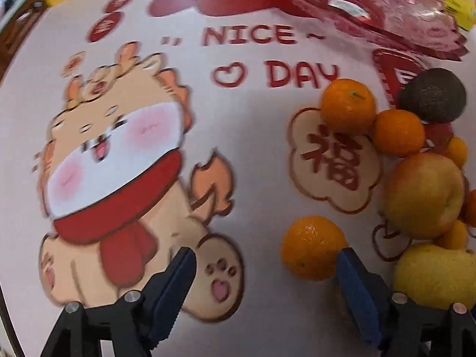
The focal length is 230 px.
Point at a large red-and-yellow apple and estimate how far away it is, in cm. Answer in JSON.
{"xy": [424, 195], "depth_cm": 11.5}
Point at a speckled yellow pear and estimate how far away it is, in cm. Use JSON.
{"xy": [437, 277], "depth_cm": 10.2}
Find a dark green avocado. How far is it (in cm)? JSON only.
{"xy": [432, 95], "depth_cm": 14.7}
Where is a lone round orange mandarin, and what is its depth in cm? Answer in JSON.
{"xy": [311, 248], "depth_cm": 12.4}
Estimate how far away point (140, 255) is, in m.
0.146
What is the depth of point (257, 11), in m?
0.197
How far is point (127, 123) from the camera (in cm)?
16.3
